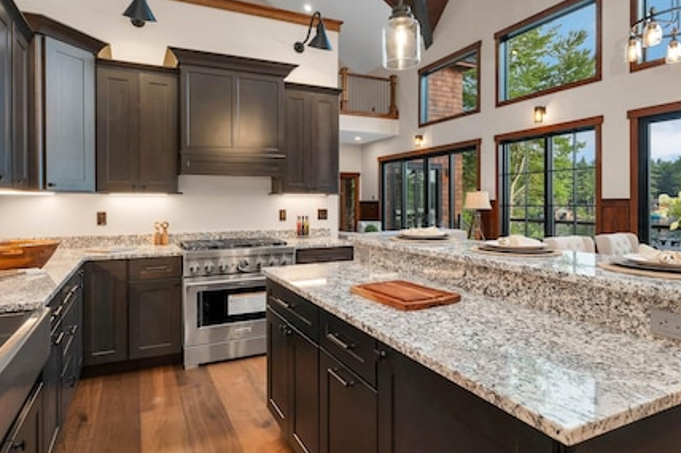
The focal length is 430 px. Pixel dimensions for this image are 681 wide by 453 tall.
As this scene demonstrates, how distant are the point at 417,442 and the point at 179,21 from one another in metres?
4.20

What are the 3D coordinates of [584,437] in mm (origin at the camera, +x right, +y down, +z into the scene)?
(449, 388, 806)

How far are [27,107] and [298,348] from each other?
246cm

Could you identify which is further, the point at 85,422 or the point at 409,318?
the point at 85,422

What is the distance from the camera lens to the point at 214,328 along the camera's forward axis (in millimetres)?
3548

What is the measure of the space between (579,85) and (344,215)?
666cm

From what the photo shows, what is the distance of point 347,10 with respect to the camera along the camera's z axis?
7.41 m

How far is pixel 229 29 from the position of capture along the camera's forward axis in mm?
4264

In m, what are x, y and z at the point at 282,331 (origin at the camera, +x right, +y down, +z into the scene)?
(-0.31, 0.55, 2.26)

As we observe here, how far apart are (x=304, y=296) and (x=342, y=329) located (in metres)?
0.35

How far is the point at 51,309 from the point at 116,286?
1.25 m

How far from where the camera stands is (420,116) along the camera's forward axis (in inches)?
333

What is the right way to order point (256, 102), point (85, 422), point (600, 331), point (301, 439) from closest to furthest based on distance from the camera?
point (600, 331) < point (301, 439) < point (85, 422) < point (256, 102)

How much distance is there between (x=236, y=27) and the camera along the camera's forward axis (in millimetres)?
4294

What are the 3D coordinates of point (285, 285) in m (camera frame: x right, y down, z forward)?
(-0.28, 0.30, 2.19)

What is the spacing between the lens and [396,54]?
2066 millimetres

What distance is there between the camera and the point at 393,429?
1376 mm

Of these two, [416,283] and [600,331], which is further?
[416,283]

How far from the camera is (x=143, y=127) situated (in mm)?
3681

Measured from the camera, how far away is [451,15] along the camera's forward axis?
757 cm

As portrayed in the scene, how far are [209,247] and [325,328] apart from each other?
216 centimetres

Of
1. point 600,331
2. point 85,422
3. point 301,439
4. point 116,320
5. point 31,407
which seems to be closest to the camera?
point 600,331
